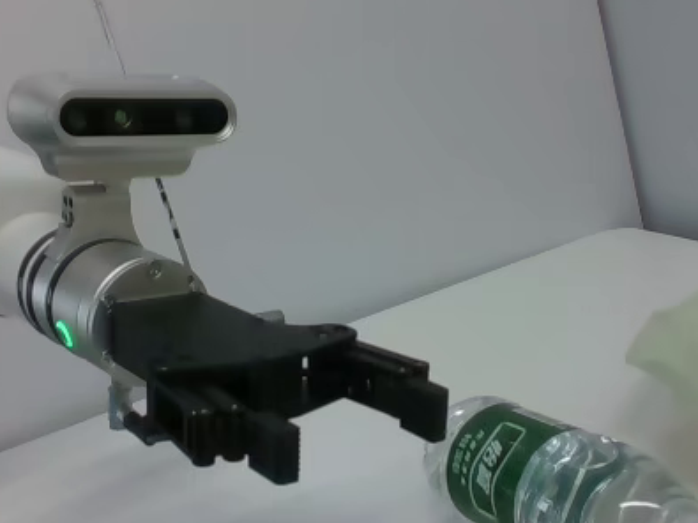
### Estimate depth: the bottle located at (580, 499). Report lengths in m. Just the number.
0.431

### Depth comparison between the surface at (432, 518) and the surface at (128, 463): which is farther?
surface at (128, 463)

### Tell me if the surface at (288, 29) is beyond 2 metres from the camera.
No

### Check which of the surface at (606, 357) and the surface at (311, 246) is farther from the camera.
surface at (311, 246)

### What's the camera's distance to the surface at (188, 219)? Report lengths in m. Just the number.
0.868

